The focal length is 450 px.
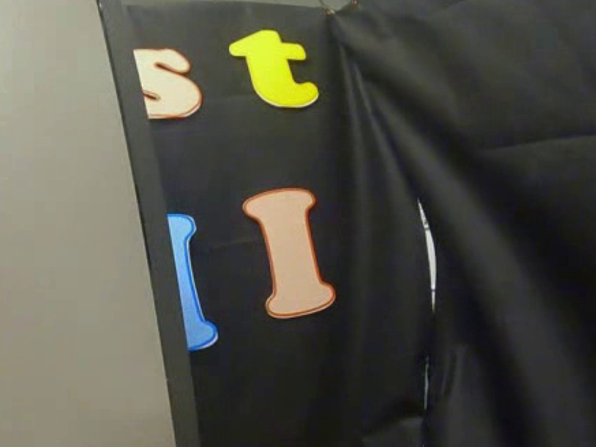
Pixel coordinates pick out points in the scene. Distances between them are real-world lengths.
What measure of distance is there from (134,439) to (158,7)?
1.20 metres

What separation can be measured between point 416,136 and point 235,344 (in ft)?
2.25

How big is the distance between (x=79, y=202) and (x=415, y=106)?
91.0 cm

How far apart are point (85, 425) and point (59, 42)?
28.8 cm

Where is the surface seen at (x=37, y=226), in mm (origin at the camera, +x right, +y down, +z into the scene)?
(-145, -3, 216)

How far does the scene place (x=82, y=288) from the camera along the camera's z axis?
22.4cm

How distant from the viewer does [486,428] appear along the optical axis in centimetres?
82.6

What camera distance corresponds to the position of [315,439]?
0.94 m

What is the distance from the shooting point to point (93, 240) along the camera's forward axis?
233 mm

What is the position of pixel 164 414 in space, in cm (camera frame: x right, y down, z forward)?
(-7.9, 13.6, 23.9)

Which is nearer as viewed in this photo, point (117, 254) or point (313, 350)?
point (117, 254)

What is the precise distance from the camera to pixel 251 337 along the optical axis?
90.8cm

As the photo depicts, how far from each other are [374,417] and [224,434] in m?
0.39

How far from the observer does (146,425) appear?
0.757 feet

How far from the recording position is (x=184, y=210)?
0.89m

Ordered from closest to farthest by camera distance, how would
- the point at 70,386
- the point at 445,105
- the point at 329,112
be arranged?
1. the point at 70,386
2. the point at 445,105
3. the point at 329,112

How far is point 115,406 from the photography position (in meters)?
0.22

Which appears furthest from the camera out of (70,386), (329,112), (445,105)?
(329,112)

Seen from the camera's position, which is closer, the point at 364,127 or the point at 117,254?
the point at 117,254

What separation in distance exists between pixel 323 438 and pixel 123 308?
2.954ft

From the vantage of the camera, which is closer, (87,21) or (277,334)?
(87,21)

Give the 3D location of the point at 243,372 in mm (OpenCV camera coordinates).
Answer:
(-108, 362, 884)

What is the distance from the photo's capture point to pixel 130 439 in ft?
0.73
